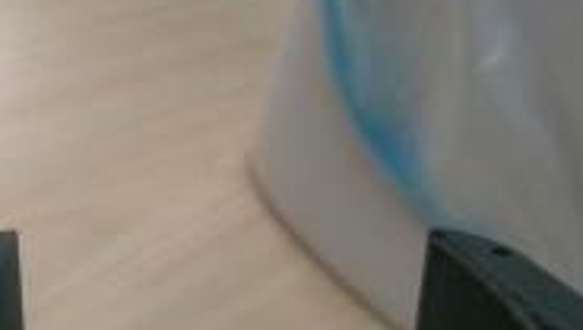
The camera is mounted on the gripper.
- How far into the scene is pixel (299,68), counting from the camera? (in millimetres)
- 268 mm or so.
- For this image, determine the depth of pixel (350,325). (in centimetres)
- The depth is 27.2 cm.
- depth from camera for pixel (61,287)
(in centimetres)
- Its depth is about 24.1 cm.
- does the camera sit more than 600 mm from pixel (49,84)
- nope
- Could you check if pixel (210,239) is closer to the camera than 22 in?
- yep
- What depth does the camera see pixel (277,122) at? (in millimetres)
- It's 288 mm away.
